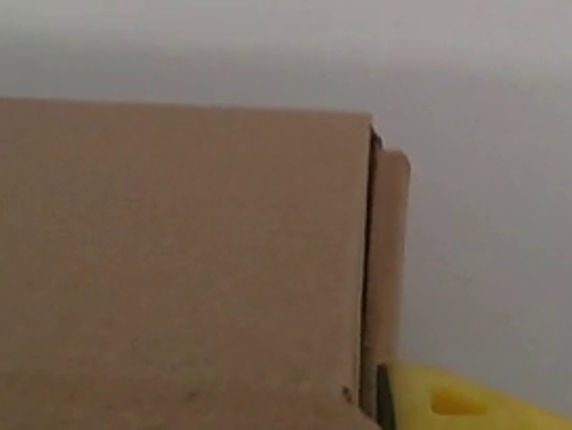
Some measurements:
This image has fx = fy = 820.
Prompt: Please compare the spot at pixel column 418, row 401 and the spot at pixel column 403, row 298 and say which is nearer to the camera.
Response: spot at pixel column 418, row 401

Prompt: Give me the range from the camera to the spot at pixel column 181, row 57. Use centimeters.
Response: 20.1

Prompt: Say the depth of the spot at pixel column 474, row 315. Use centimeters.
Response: 17.6

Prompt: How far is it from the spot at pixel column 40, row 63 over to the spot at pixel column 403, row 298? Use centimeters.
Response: 10.5

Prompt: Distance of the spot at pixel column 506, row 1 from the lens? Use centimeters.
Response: 19.9

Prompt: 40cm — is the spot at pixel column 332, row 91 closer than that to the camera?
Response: Yes.

